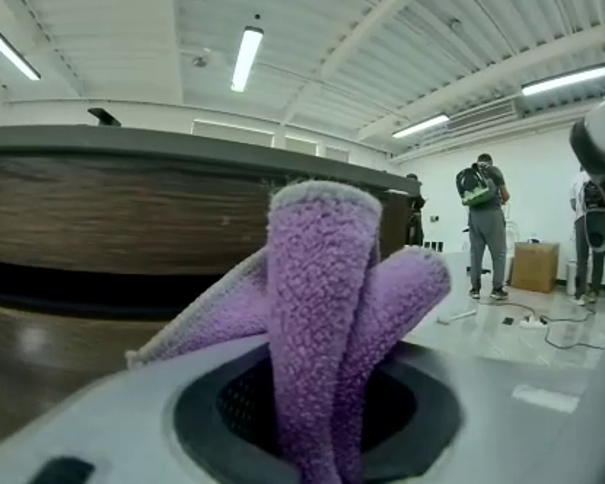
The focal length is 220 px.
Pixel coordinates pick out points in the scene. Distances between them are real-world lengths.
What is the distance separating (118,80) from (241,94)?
2.113m

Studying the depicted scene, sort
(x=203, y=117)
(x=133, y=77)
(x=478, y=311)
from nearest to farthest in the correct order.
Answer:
(x=478, y=311)
(x=133, y=77)
(x=203, y=117)

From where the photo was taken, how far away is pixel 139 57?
2.005 metres

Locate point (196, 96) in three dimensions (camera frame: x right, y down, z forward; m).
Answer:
(-1.889, -2.522, 3.169)

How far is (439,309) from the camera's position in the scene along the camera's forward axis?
1664mm

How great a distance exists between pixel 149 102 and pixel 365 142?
447.4 centimetres

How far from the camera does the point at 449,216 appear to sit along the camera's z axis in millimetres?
4053

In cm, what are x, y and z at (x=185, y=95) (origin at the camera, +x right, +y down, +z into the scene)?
(-205.2, -252.1, 308.8)

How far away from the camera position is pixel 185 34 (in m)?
1.771

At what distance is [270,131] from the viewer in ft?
13.390

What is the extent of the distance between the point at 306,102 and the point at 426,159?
118.82 inches

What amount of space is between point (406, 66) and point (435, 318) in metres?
3.062

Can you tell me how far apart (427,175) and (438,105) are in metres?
1.860

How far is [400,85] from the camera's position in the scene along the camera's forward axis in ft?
8.823

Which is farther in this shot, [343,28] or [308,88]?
[308,88]

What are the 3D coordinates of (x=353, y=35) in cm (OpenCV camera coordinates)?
(56.3, -225.7, 179.3)

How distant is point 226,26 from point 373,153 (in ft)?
13.594

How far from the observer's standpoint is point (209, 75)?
2.635 meters

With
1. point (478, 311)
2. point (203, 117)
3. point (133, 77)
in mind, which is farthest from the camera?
point (203, 117)

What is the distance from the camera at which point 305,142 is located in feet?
14.448

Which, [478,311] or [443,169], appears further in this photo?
[443,169]

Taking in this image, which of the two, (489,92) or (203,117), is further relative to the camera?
(203,117)

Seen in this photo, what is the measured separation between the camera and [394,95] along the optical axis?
2978mm
